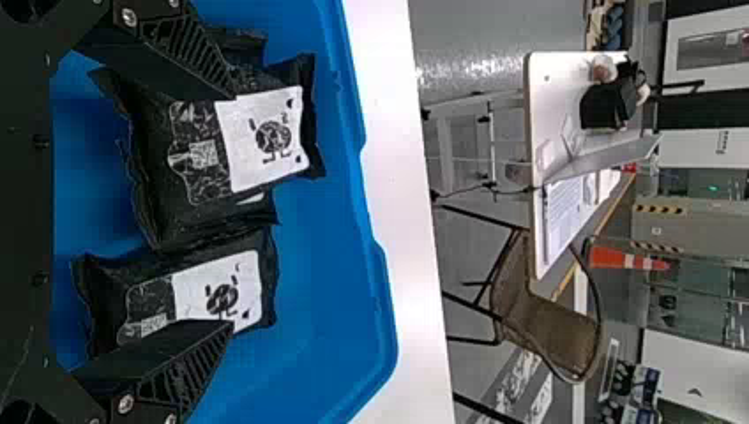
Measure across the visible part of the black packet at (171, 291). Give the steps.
Physical size ≈ 12.5 cm
Endpoints: (88, 305), (278, 274)
Size in the image = √((278 − 88)² + (305 − 274)²) = 193 px
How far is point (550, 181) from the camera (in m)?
1.001
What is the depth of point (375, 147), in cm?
41.0
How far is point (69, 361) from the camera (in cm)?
21.5
